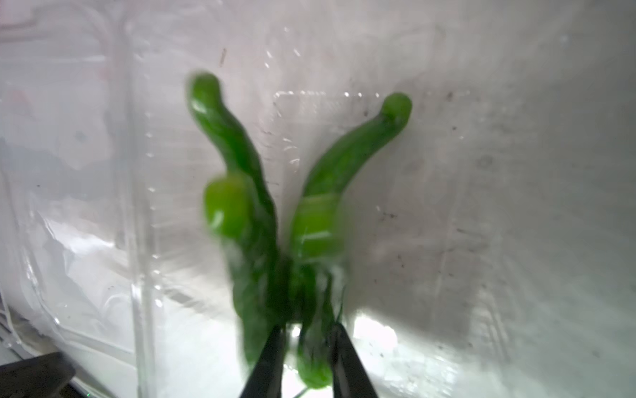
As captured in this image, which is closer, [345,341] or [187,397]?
[345,341]

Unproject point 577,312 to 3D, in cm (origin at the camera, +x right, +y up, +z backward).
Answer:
(8.7, -3.6, -8.5)

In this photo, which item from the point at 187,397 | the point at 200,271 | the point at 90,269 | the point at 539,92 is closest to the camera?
the point at 539,92

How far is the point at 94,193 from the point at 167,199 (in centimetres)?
8.5

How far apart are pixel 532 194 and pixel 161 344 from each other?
23.9 centimetres

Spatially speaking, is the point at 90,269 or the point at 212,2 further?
the point at 90,269

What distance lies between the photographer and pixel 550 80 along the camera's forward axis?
7.7 cm

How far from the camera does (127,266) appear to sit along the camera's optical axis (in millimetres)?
179

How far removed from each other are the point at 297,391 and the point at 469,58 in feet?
0.550

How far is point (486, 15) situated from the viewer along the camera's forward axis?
8.0 cm

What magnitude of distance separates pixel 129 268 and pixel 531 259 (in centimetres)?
24.0

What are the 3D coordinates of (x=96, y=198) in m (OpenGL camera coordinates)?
(-0.174, 0.000, -0.180)

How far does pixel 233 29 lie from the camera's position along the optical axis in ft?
0.370

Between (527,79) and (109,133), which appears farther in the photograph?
(109,133)

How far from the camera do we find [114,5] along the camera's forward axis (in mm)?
140

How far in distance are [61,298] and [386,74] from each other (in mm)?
354

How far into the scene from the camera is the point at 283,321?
95 millimetres

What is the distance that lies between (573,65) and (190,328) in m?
0.223

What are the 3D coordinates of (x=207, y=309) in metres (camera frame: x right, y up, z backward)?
(-0.073, -0.067, -0.153)

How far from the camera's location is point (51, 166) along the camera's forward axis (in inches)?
7.82

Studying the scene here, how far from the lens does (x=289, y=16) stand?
10.2 centimetres

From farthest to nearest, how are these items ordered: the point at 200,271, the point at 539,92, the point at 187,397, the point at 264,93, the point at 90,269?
the point at 90,269 > the point at 187,397 > the point at 200,271 > the point at 264,93 > the point at 539,92

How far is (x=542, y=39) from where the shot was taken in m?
0.077
